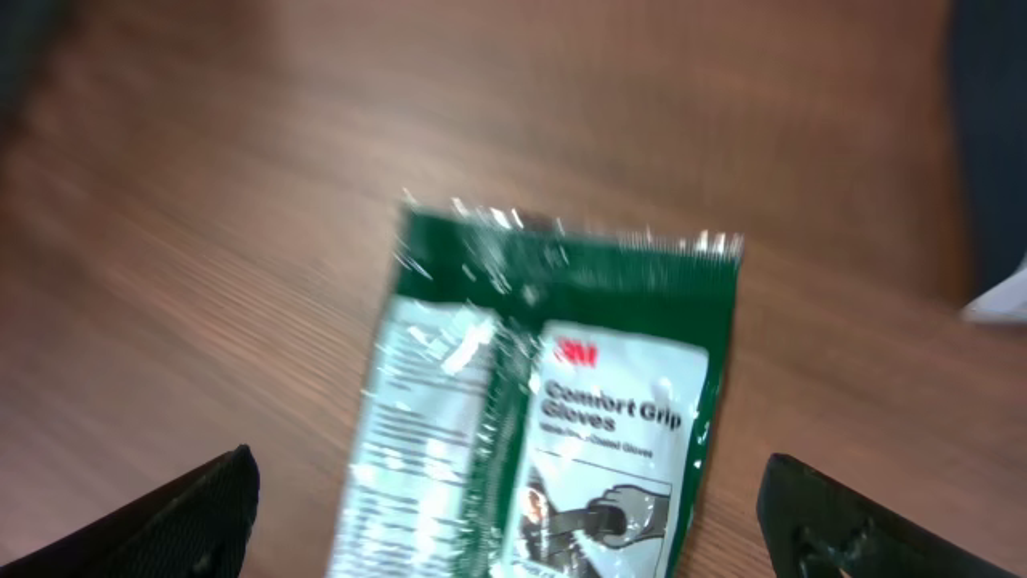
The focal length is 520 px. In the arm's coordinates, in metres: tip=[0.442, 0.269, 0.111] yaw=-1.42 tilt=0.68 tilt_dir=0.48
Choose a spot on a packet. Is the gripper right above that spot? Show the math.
Packet: at (548, 371)
Going straight down, the gripper lands at: (576, 439)
Offset right in the picture: about -0.011 m
Offset up in the picture: about 0.024 m
Picture right, in the arm's axes = (cos(yaw), sin(yaw)) = (cos(-1.42), sin(-1.42)) = (0.150, -0.989)
Picture up, in the arm's axes = (-sin(yaw), cos(yaw)) = (0.989, 0.150)
Move = offset right * picture right + offset up * picture up = -0.011 * (0.150, -0.989) + 0.024 * (0.989, 0.150) = (0.022, 0.014) m
Goal = tip + move = (0.442, 0.269) + (0.022, 0.014) = (0.464, 0.283) m
Distance to move = sqrt(0.022^2 + 0.014^2) = 0.026 m
Lined up (within 0.02 m)? 0.026 >= 0.02, so no
